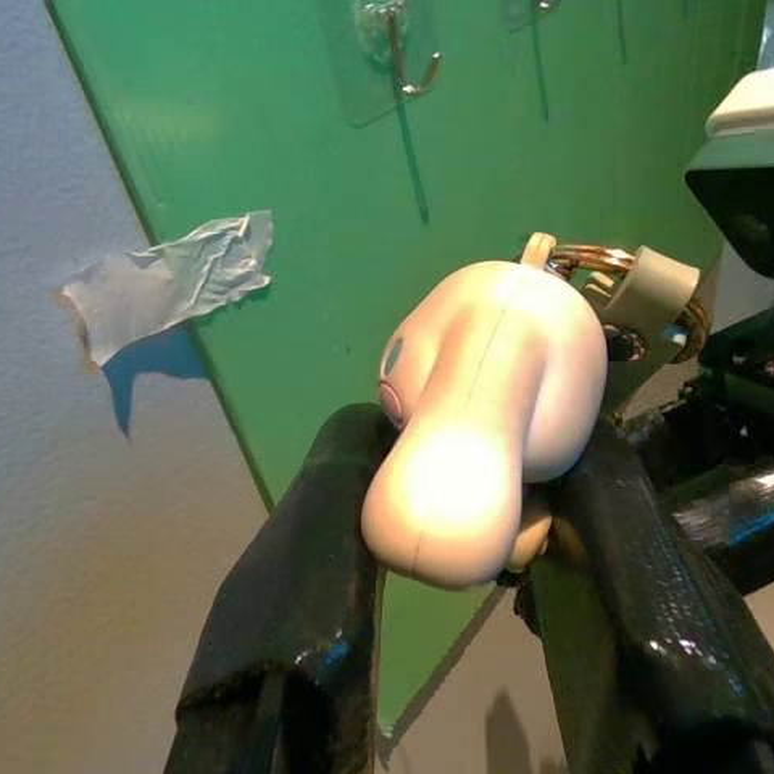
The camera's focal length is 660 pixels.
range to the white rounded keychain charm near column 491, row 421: 2.7 inches
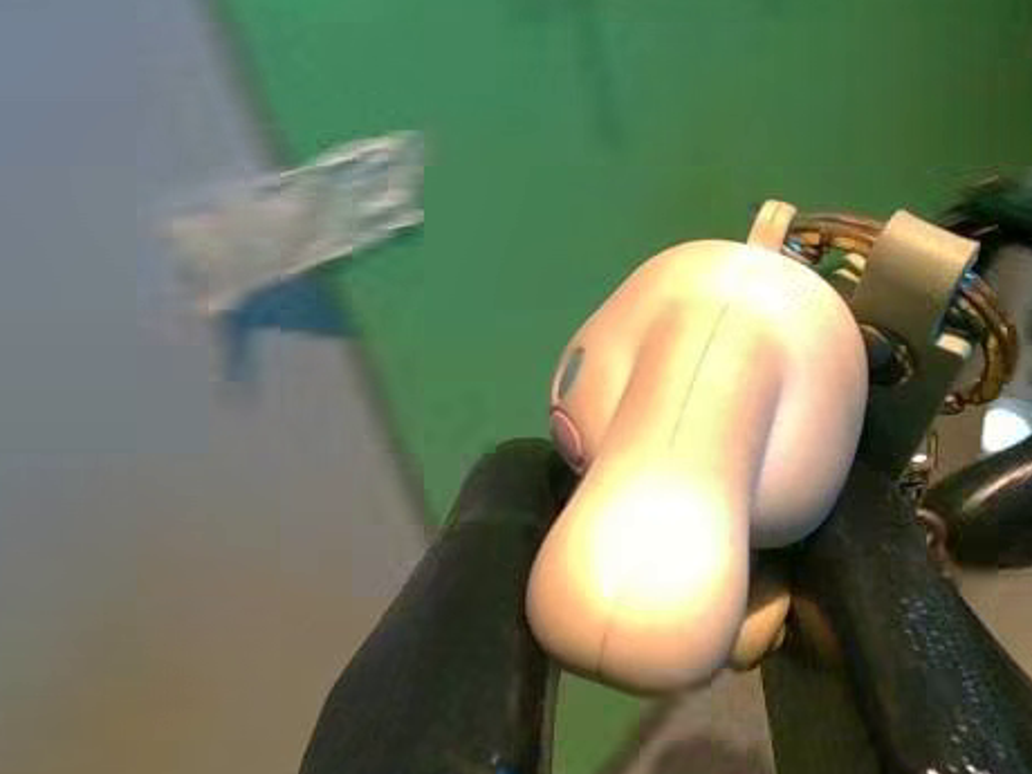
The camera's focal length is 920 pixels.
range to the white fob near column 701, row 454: 2.7 inches
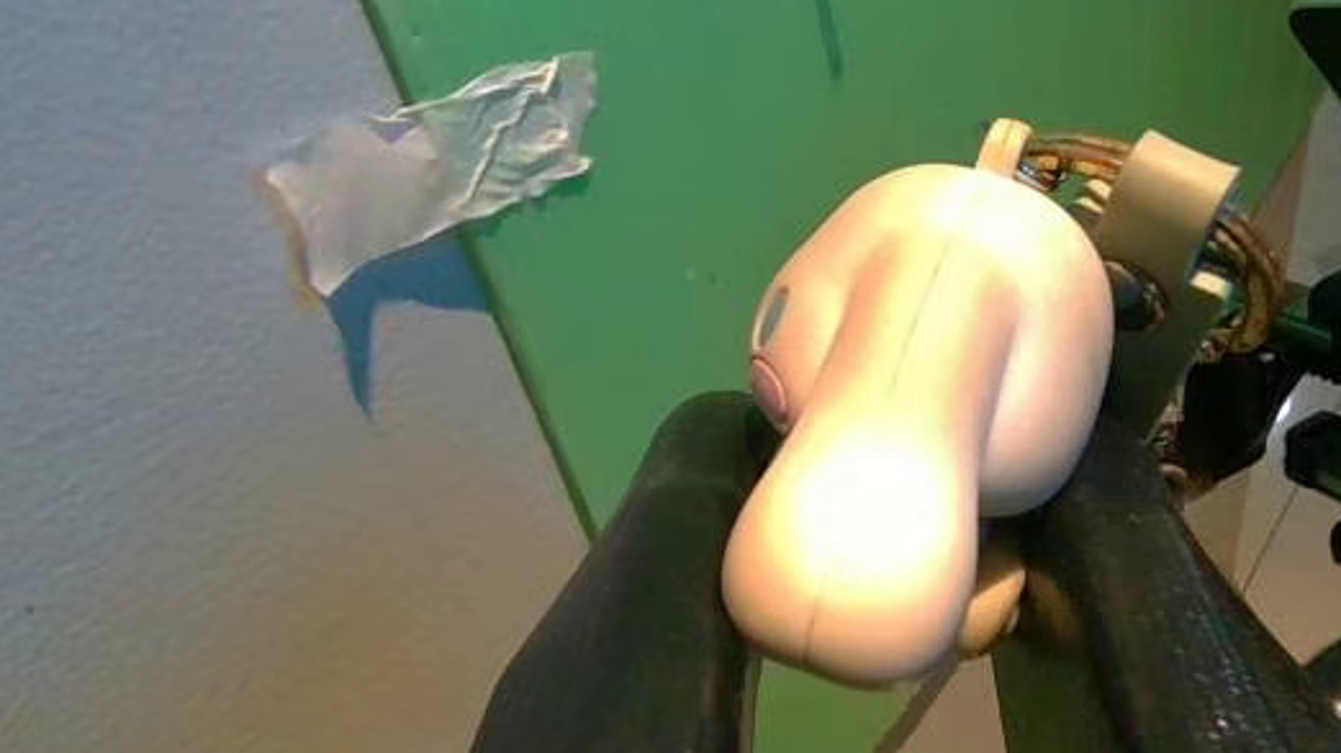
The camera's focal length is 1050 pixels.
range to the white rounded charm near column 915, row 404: 2.7 inches
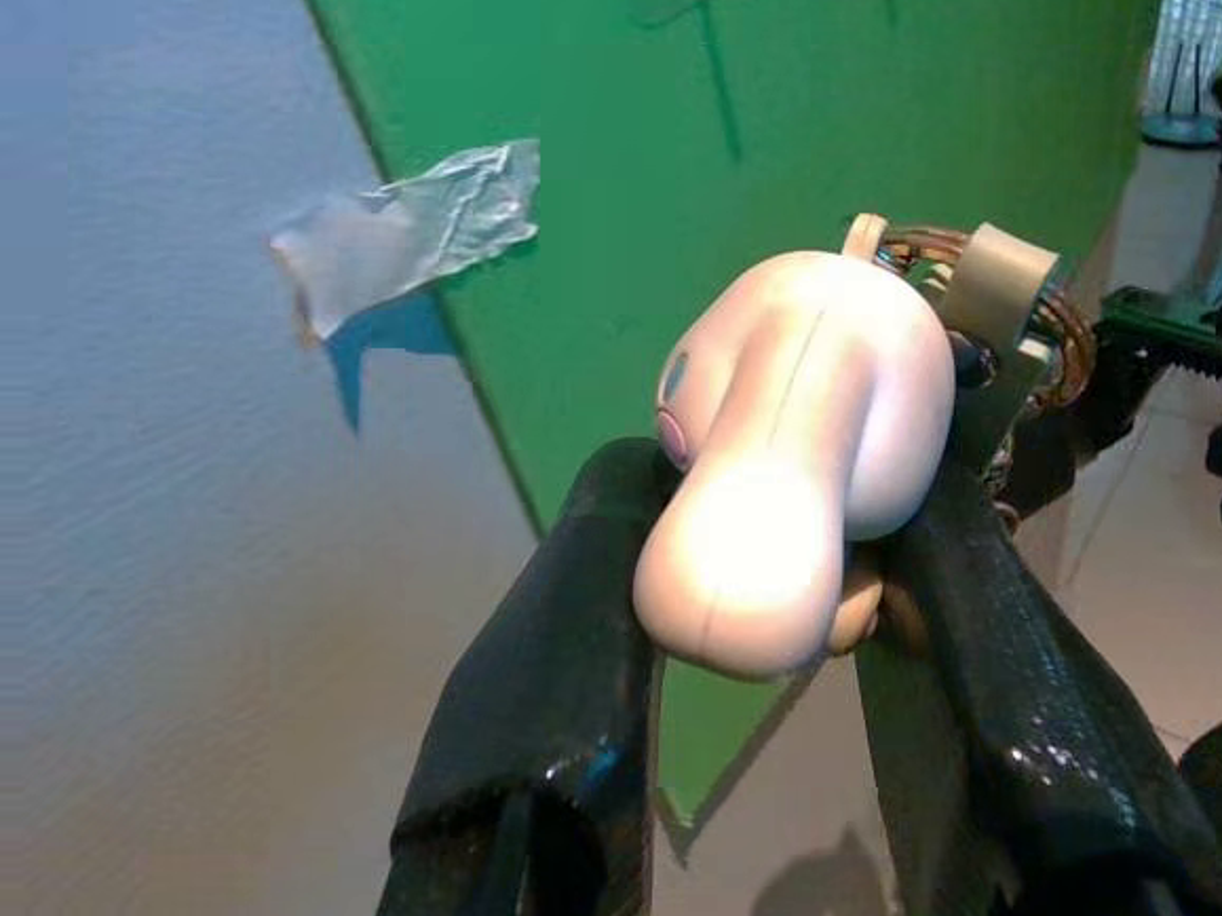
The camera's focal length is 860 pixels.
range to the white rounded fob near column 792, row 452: 2.7 inches
